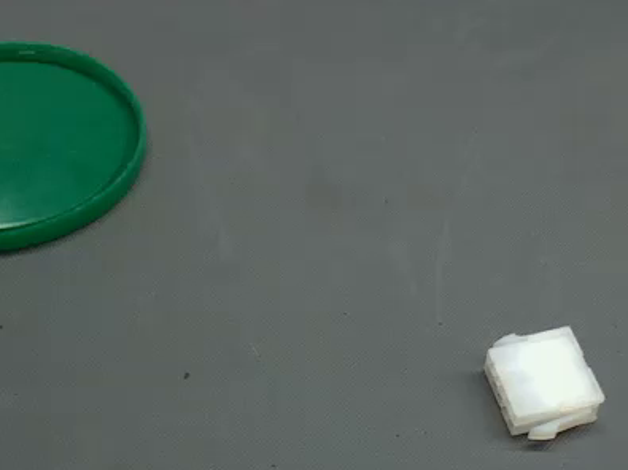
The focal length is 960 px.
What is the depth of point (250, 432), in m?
0.248
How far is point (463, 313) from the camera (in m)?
0.274
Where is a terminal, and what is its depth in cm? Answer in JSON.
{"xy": [546, 381], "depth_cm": 25.0}
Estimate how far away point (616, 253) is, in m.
0.292
